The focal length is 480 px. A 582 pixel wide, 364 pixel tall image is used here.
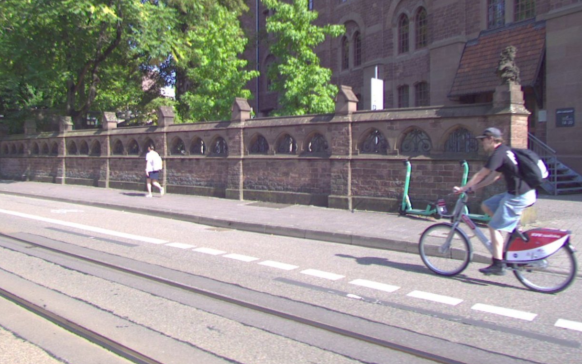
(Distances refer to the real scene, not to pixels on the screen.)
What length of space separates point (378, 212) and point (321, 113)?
285 cm

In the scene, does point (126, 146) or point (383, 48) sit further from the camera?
point (383, 48)

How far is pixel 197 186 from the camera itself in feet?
48.2

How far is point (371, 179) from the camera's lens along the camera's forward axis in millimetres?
11123

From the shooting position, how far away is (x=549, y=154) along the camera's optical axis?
530 centimetres

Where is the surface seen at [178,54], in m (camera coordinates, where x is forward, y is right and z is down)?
(23.49, -5.71, -6.30)

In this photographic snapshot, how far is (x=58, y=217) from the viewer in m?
11.1

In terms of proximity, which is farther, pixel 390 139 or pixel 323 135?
pixel 323 135

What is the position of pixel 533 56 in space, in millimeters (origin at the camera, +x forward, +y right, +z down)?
(17107, 8399, -4257)

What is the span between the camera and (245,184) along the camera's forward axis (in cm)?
1344

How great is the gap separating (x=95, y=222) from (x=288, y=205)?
466 centimetres

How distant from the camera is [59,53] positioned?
20.3m

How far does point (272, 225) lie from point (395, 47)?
57.0 ft

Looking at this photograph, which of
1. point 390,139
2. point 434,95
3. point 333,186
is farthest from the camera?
point 434,95

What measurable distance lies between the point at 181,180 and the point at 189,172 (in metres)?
0.40

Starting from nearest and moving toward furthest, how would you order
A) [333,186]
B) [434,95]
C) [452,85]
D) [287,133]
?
1. [333,186]
2. [287,133]
3. [452,85]
4. [434,95]

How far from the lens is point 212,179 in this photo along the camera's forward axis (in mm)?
14275

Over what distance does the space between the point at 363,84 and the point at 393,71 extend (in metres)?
1.95

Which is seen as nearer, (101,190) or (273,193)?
(273,193)

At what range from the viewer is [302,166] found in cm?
1225

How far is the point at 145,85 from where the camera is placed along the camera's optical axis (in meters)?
28.0

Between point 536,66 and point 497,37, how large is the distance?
8.28 feet

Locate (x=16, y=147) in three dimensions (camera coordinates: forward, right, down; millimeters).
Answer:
(22818, -13766, -1677)
